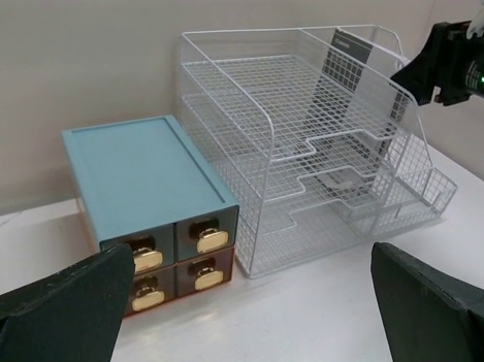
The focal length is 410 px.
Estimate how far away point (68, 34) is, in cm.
54.2
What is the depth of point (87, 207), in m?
0.442
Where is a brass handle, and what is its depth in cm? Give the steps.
Position in the image: (213, 238)
Opposite edges: (198, 242), (228, 236)
Apparent span = √((228 − 198)² + (242 − 236)²) = 31 px
Physical span ≈ 3.7 cm
Depth = focal length × physical span ÷ apparent span = 410 × 3.7 ÷ 31 = 48.9 cm
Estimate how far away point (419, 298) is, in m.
0.104
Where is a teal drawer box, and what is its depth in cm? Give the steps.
Position in the image: (151, 194)
Opposite edges: (83, 207), (213, 170)
Apparent span = √((213 − 83)² + (207 − 170)²) = 135 px
Physical span ≈ 16.1 cm
Depth = focal length × physical span ÷ apparent span = 410 × 16.1 ÷ 135 = 48.9 cm
